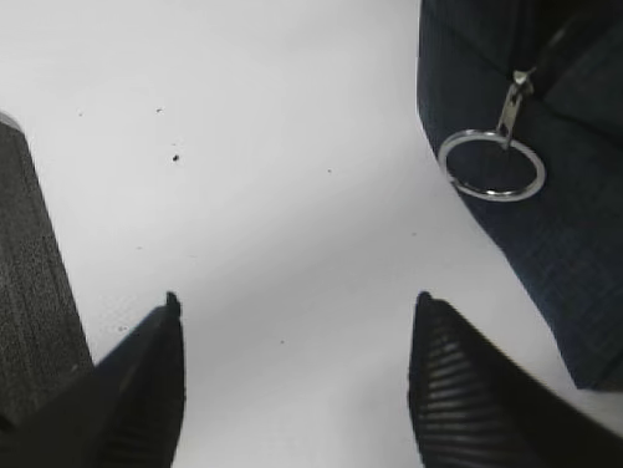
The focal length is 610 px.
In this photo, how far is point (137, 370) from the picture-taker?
90mm

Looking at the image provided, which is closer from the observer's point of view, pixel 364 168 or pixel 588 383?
pixel 588 383

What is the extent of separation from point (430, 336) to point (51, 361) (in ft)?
3.996

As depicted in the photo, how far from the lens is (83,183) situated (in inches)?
11.60

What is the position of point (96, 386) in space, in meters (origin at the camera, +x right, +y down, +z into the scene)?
(-0.030, 0.021, 0.086)

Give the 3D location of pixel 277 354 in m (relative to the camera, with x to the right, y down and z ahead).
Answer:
(-0.013, 0.046, 0.234)

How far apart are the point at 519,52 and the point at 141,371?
4.46 inches

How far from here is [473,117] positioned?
18.1cm

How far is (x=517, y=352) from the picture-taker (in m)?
0.215

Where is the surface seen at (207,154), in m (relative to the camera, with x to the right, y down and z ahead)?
(-0.049, -0.037, 0.286)

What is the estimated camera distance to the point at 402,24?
0.296 metres

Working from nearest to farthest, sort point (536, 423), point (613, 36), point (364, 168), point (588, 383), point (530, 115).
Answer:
point (536, 423) → point (613, 36) → point (530, 115) → point (588, 383) → point (364, 168)

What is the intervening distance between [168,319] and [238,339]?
0.445ft

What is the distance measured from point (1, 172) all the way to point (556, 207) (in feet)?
5.058

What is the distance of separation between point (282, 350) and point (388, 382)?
0.042m

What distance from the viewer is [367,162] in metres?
0.264

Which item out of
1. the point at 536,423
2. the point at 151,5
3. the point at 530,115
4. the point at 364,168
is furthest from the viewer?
the point at 151,5

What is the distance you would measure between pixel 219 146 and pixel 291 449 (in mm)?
141

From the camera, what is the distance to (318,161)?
0.270m

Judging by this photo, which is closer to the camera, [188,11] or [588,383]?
[588,383]

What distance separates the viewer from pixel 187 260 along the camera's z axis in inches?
10.29

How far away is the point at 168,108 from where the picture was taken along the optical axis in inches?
12.00
